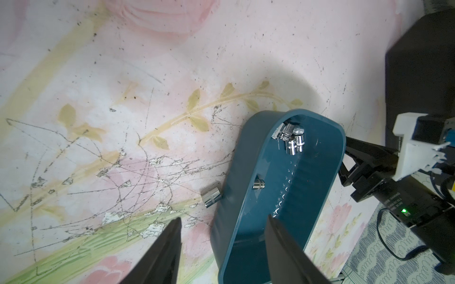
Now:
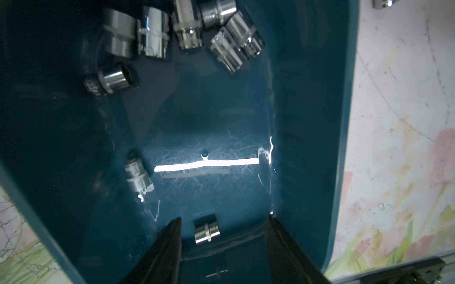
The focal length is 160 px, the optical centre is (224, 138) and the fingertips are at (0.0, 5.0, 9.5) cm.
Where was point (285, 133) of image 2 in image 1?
[295, 187]
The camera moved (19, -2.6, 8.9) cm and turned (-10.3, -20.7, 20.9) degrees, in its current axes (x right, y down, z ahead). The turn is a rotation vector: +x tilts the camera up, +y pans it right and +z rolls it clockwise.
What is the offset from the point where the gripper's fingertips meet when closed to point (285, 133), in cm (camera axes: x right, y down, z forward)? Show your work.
Match in image 1: (295, 187)
Lens distortion: small
With the camera's turn undone = (295, 187) rotated by (10.3, 20.7, -20.9) degrees = (390, 119)
Parallax in x = 390 - 285 = 105 px
Pixels from centre = 390 - 224 = 166 px
Depth = (focal length * move right - pixels from centre * move ahead) / parallax = (160 * 19 - 166 * 8.9) / 105 = (3040 - 1477.4) / 105 = 1562.6 / 105 = 14.9 cm
Right of the camera = (x - centre x) * depth / focal length = (285 - 224) * 14.9 / 160 = 5.7 cm
Down from the camera = (y - centre y) * depth / focal length = (133 - 138) * 14.9 / 160 = -0.5 cm
Offset = (right, down, depth) - fingertips = (5.7, -0.5, 14.9) - (0.0, 5.0, 9.5) = (5.7, -5.5, 5.4) cm
Would closing now pinch that exact spot? no
